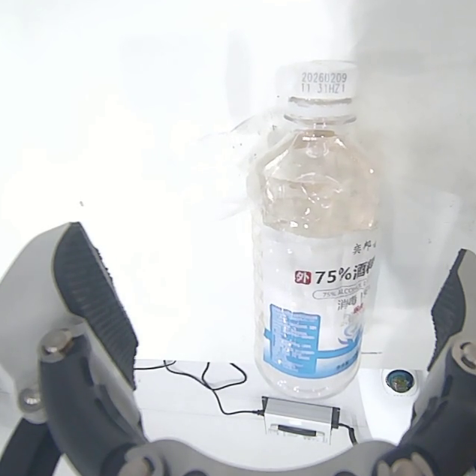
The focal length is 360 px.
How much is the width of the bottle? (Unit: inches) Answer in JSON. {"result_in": 2.3}
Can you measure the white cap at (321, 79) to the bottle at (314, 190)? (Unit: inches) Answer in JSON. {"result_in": 1.8}
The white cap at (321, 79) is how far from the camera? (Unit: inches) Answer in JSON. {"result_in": 5.5}
